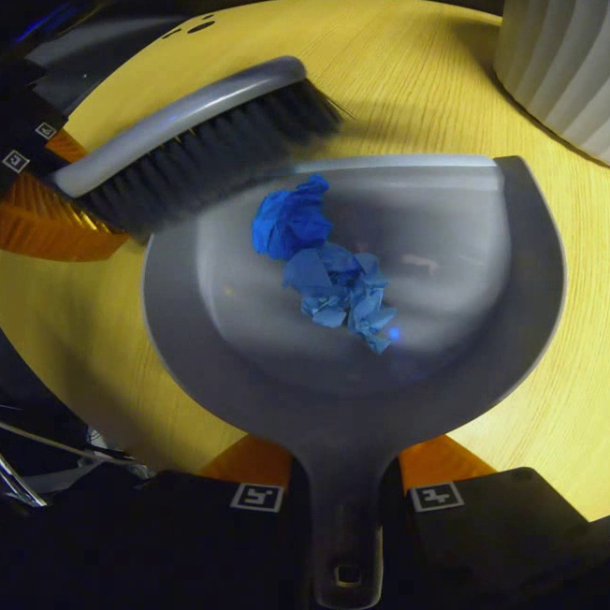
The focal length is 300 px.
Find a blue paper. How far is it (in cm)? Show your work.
Location: (290, 225)
Edge pixels: (252, 238), (321, 208)
Apparent size = √((321 - 252)² + (238 - 208)²) = 75 px
Real size ≈ 3.8 cm
Distance = focal length × real size / apparent size = 300 × 3.8 / 75 = 15.2 cm
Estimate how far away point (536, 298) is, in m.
0.107
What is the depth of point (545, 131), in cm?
15.2
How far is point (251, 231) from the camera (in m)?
0.149
